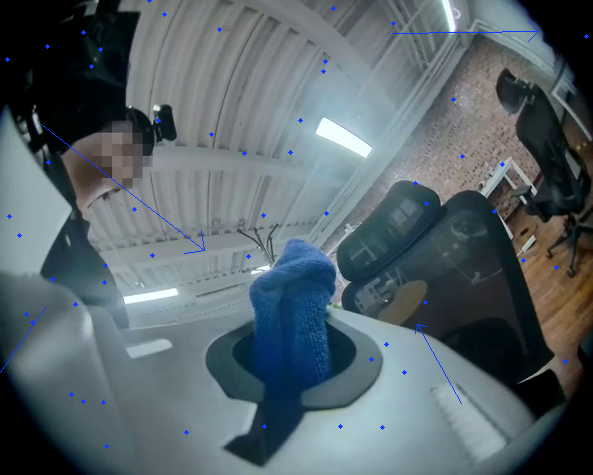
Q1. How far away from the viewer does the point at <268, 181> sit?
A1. 2.17m

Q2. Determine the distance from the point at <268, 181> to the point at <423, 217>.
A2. 2.21m

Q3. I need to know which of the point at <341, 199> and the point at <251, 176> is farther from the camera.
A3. The point at <341, 199>

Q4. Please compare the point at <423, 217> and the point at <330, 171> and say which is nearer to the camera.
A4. The point at <423, 217>

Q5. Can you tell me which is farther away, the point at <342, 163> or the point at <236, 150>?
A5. The point at <342, 163>

